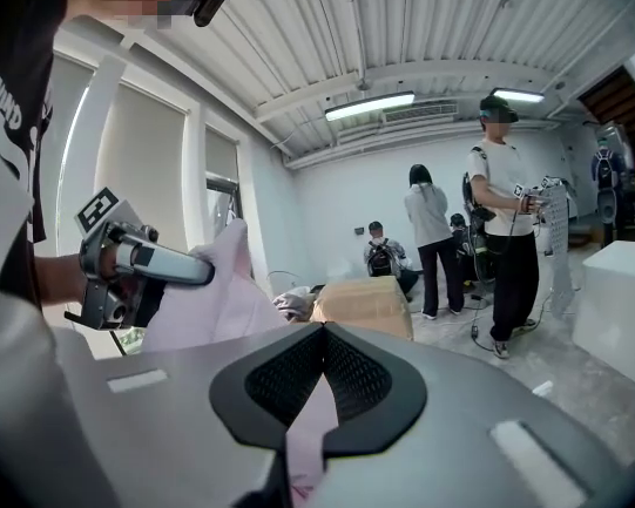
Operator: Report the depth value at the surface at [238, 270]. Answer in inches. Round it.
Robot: ~7 in
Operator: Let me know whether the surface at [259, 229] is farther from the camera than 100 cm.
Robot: yes
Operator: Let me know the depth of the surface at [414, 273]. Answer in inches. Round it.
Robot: ~84 in
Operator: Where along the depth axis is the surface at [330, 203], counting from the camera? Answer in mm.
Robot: ~3176 mm
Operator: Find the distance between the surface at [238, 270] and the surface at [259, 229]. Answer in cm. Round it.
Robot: ~201 cm
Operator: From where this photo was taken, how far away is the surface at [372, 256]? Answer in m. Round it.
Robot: ~2.02 m
